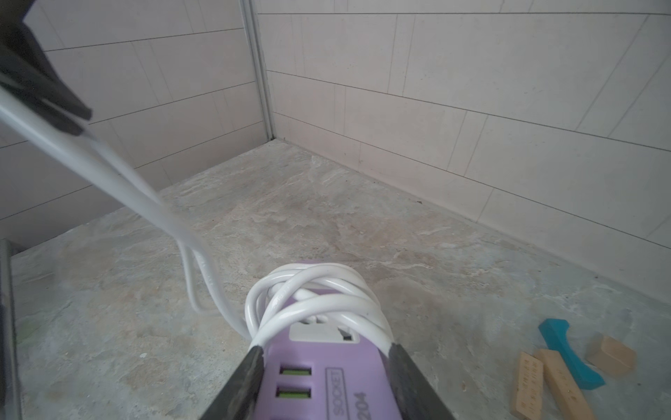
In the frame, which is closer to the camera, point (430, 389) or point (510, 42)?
point (430, 389)

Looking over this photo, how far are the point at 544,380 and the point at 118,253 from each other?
76.4 cm

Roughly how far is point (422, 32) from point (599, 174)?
14.34 inches

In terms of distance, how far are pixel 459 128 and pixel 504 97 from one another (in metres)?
0.081

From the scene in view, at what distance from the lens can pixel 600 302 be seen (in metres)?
0.379

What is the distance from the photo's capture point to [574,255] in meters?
0.439

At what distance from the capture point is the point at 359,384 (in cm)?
8.6

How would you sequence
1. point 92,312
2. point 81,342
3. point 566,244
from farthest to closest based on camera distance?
point 566,244
point 92,312
point 81,342

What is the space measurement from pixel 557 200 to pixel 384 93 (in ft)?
1.257

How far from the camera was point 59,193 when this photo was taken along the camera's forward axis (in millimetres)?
573

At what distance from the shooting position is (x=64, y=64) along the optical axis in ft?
1.648

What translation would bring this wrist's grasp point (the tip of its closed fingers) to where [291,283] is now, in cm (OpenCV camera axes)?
(-1.9, -1.9, 3.4)

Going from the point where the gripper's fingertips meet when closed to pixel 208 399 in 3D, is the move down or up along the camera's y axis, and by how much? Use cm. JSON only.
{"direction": "down", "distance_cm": 16.3}

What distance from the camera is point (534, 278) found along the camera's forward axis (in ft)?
1.366

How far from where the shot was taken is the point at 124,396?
12.22 inches

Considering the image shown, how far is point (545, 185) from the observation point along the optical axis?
0.419 metres

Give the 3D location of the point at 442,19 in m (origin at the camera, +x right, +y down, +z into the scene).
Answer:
(0.202, -0.327, 0.406)

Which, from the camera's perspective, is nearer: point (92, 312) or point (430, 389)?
point (430, 389)

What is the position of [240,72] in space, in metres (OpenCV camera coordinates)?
(-0.274, -0.451, 0.758)

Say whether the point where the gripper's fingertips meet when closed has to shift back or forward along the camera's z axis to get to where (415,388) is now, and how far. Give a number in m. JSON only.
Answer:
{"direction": "back", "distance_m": 0.019}

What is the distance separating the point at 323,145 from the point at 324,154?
0.030 meters

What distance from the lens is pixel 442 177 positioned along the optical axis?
0.532m

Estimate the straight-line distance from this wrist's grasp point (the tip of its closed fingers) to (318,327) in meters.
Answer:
0.017

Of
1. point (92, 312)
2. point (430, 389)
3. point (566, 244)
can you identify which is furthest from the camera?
point (566, 244)

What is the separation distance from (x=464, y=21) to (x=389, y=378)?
51.4 cm

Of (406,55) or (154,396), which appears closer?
(154,396)

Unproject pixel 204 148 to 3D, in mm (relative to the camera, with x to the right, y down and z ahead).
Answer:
(-397, -227, 773)
